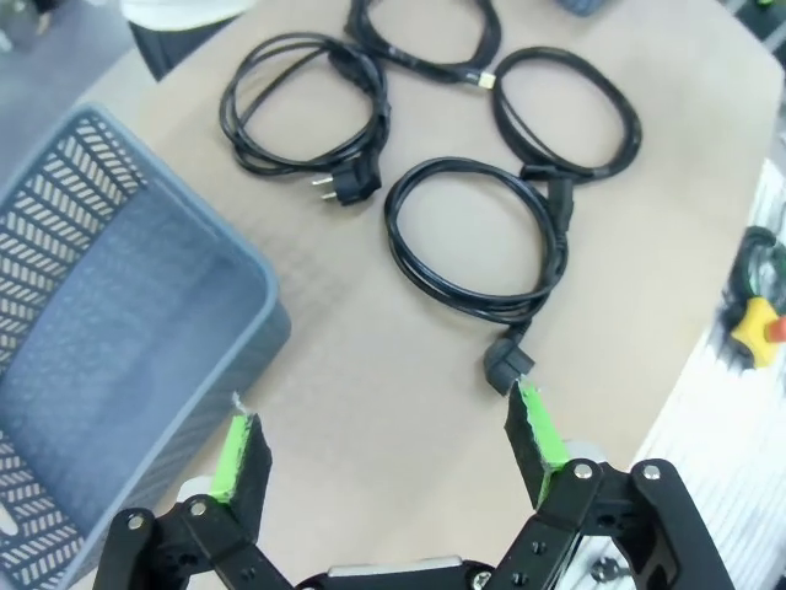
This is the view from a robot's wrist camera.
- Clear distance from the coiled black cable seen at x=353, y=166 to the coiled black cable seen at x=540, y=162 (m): 0.100
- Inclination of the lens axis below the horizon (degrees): 78
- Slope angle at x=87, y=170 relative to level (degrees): 89
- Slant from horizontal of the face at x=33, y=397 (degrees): 0
